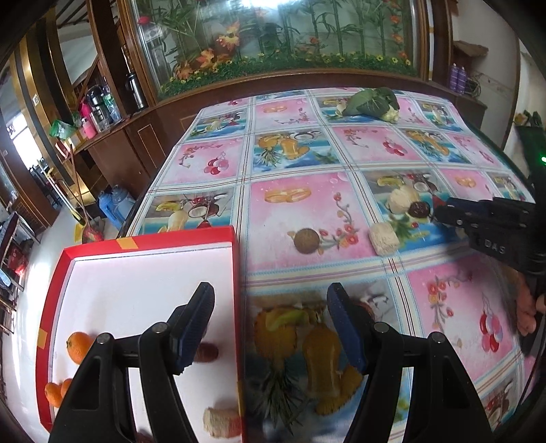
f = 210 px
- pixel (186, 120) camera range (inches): 44.0
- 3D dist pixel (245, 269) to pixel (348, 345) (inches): 5.0
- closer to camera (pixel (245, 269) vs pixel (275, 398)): pixel (275, 398)
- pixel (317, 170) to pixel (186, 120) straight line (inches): 47.6
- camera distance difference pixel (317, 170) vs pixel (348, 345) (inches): 7.3
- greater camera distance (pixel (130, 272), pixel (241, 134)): pixel (241, 134)
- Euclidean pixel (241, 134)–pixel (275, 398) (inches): 15.8
